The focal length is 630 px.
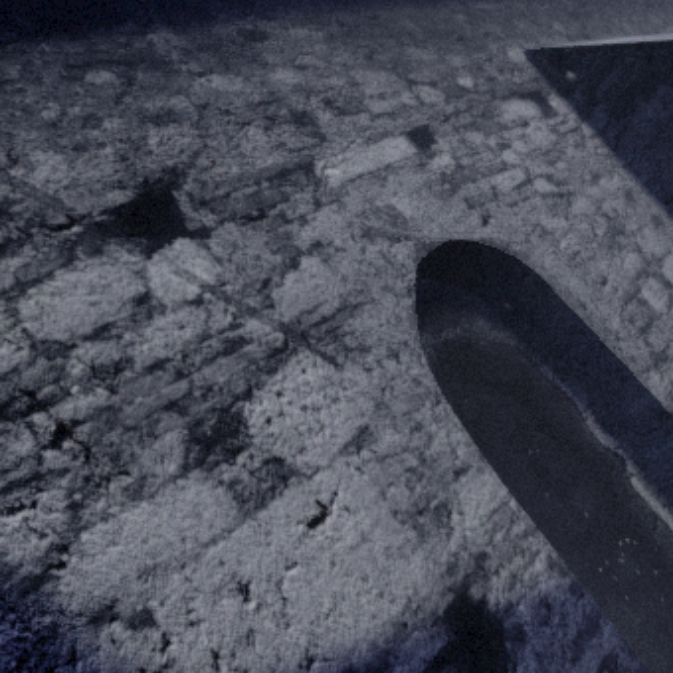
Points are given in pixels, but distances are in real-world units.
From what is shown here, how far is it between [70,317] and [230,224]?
0.58 meters

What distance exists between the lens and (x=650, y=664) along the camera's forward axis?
7.62 ft

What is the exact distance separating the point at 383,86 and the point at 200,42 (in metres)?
0.83

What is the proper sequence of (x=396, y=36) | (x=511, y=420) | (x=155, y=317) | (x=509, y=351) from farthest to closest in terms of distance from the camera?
(x=396, y=36) → (x=509, y=351) → (x=511, y=420) → (x=155, y=317)

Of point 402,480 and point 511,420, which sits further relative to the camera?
point 511,420

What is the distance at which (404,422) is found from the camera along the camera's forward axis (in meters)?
2.02

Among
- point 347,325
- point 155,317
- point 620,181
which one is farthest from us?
point 620,181

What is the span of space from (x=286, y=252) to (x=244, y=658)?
116 centimetres

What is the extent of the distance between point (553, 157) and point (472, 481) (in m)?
1.95

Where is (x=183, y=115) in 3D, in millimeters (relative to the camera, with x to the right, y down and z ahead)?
(-536, -792, 2278)

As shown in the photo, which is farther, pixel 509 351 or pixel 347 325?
pixel 509 351

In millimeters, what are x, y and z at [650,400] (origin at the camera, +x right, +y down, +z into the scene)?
(1327, 272, 2561)

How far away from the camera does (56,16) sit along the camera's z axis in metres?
2.27

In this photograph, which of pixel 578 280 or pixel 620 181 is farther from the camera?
pixel 620 181

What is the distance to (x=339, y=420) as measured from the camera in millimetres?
1935

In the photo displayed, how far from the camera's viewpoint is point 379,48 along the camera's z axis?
2995mm

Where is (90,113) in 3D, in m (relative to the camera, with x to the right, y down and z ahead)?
(-0.79, -0.73, 2.13)

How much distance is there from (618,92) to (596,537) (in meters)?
2.39

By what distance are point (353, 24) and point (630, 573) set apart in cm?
275

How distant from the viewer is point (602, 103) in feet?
11.1

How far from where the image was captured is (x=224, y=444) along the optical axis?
1.78 meters

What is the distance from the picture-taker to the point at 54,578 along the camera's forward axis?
4.96 feet

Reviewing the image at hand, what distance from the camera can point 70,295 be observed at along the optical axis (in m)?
1.81
